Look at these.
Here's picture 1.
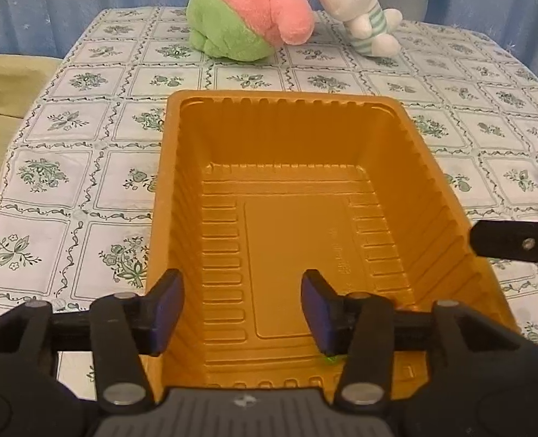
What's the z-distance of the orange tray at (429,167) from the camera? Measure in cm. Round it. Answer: 31 cm
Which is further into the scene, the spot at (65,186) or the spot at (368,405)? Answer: the spot at (65,186)
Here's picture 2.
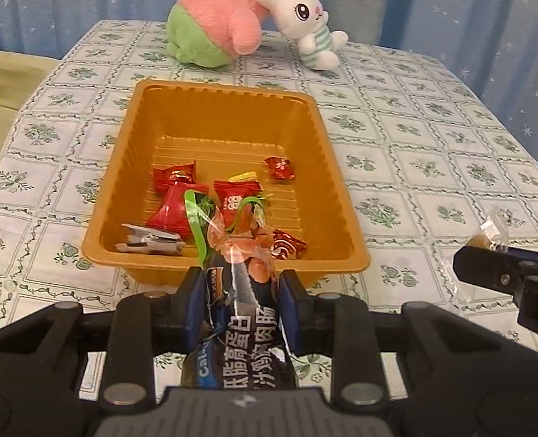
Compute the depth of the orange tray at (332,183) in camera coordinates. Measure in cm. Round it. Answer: 38 cm
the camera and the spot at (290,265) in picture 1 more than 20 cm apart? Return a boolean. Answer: true
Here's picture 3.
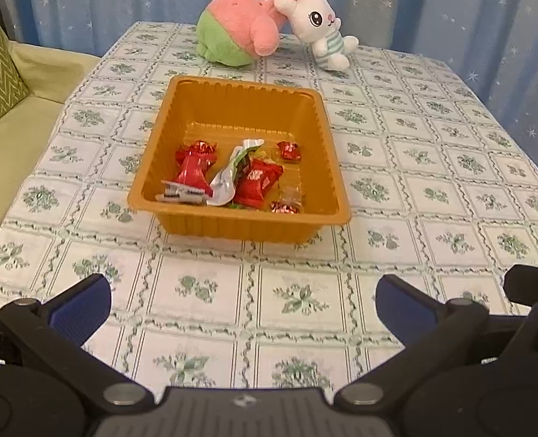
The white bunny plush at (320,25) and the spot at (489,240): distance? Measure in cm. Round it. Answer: 49 cm
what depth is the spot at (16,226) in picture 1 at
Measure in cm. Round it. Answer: 30 cm
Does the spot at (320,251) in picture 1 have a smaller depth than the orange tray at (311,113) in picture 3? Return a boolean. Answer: true
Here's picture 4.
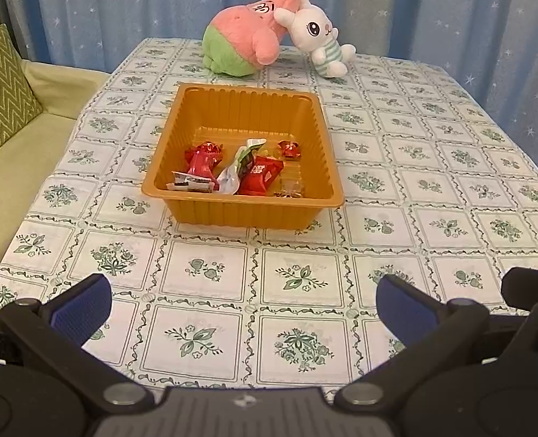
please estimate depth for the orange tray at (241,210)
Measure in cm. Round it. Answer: 44 cm
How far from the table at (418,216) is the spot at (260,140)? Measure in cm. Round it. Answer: 24 cm
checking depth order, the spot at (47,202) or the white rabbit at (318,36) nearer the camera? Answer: the spot at (47,202)
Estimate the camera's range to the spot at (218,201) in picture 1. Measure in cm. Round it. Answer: 35 cm
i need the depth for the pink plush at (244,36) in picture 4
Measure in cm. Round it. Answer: 71 cm
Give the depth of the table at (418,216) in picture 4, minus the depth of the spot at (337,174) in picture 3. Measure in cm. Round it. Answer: 8 cm
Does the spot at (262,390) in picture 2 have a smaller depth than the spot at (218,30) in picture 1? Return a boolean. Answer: true
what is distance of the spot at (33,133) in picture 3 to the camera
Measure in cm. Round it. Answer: 105 cm
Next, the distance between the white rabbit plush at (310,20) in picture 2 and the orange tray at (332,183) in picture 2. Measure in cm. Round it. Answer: 38 cm
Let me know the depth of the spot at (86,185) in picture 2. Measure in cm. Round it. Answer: 40 cm
